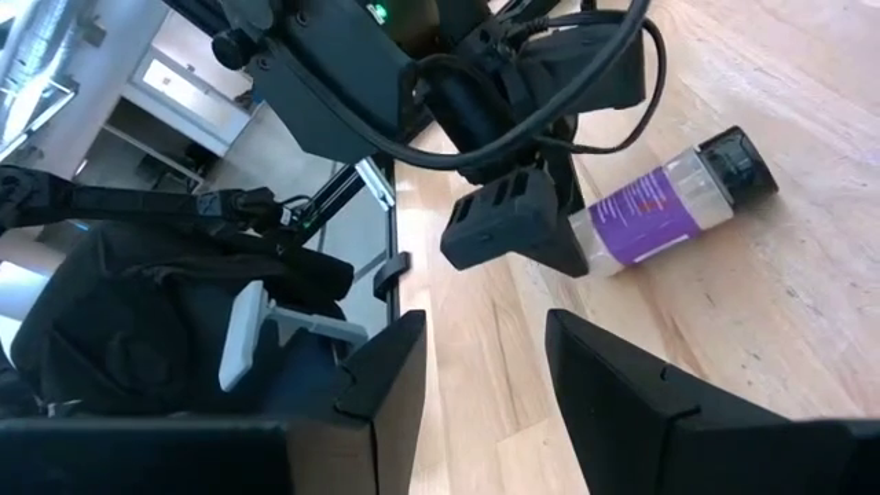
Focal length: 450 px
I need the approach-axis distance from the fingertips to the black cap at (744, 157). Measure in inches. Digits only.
5.5
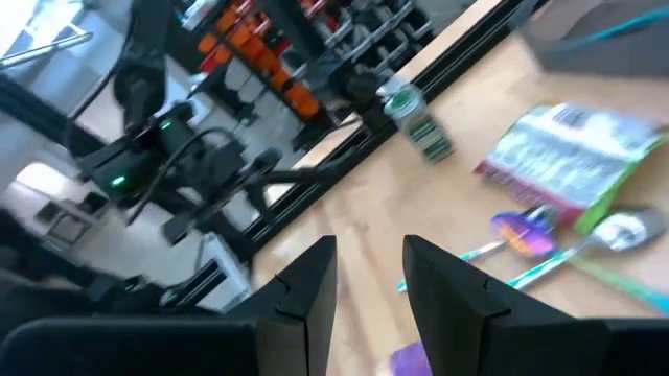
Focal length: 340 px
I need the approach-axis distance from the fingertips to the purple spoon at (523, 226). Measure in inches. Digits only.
7.2
